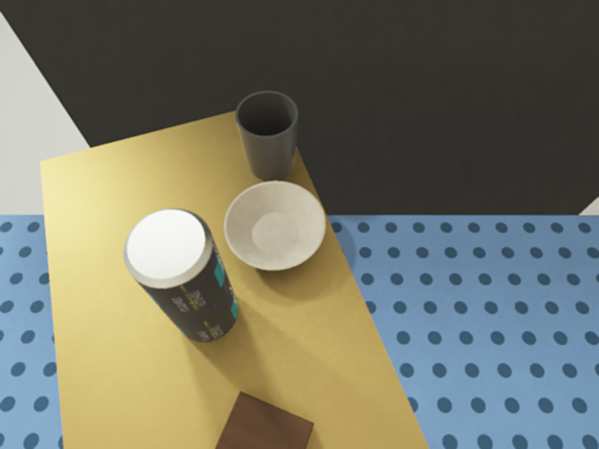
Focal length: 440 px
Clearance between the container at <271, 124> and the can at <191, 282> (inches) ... 4.4
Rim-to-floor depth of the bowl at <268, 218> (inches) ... 0.7
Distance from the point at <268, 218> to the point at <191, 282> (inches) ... 6.6
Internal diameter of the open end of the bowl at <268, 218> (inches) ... 3.4
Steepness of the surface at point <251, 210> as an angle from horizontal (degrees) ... 40
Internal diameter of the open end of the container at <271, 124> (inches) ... 2.0
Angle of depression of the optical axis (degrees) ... 61
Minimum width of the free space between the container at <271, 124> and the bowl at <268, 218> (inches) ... 0.6
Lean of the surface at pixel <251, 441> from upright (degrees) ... 90
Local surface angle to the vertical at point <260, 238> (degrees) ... 90
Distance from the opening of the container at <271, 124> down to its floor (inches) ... 2.6
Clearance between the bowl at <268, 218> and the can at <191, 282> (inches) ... 0.8
